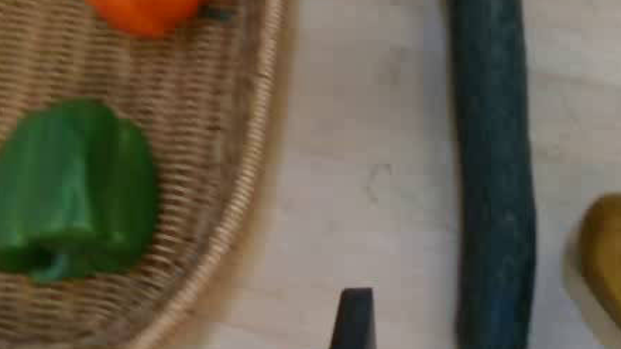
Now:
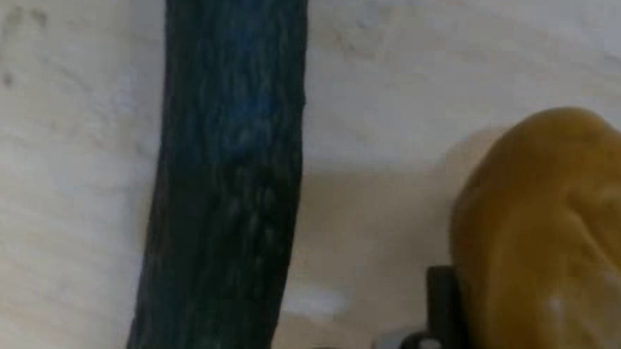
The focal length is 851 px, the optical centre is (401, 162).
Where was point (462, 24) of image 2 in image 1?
[612, 138]
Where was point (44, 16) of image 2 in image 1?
[392, 166]
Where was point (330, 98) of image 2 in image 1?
[545, 186]
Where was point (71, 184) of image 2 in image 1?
[414, 248]
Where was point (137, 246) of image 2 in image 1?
[452, 277]
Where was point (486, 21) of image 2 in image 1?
out of view
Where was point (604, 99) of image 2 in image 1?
out of view
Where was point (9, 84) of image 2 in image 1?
[378, 202]
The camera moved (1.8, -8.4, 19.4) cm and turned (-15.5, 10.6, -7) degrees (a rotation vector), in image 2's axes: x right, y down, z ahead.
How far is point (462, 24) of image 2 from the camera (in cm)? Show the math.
Match in image 1: (612, 138)
Lens distortion: small
Corrected for the turn = (612, 138) rotated by (15.5, -10.6, 7) degrees = (471, -79)
Shift in y = -79 - 24 = -103 px
Pixels from centre = -79 - 162 = -241 px
Depth = (focal length * move down - pixels from centre * move ahead) / shift = (851 * (-8.4) - (-241) * 19.4) / (-103) = (-7148.4 - (-4675.4)) / (-103) = -2473 / (-103) = 24.0 cm
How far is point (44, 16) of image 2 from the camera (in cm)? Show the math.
Match in image 1: (392, 166)
Lens distortion: small
Corrected for the turn = (392, 166) rotated by (15.5, -10.6, 7) degrees = (243, -83)
Shift in x = 243 - 44 = 199 px
Pixels from centre = 243 - 401 = -158 px
Depth = (focal length * move right - pixels from centre * move ahead) / shift = (851 * 1.8 - (-158) * 19.4) / 199 = (1531.8 - (-3065.2)) / 199 = 4597 / 199 = 23.1 cm
